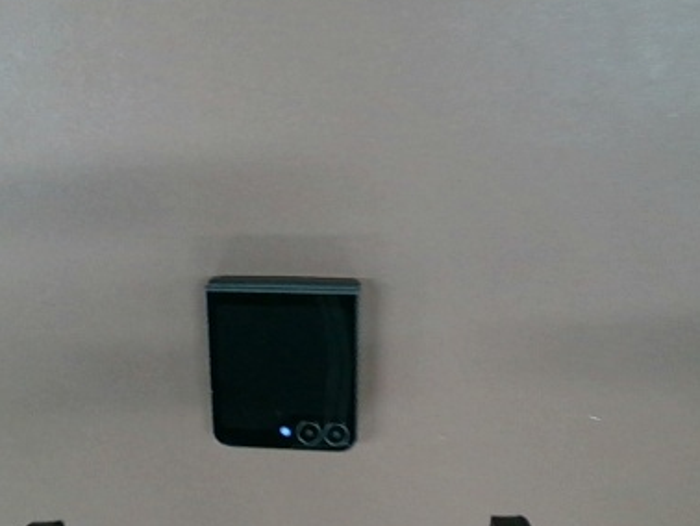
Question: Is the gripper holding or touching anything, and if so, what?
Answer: No, nothing

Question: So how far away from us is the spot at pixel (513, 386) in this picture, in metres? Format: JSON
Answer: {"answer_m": 0.34}

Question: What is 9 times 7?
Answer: 63

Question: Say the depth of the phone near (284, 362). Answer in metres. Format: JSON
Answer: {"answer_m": 0.33}

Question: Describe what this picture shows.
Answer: A folded black flip phone with two round camera lenses lies on a plain greyish-brown surface, with two small dark tips visible at the bottom edge.

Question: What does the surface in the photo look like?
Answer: A plain greyish-brown flat surface

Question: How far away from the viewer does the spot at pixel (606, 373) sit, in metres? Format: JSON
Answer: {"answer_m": 0.34}

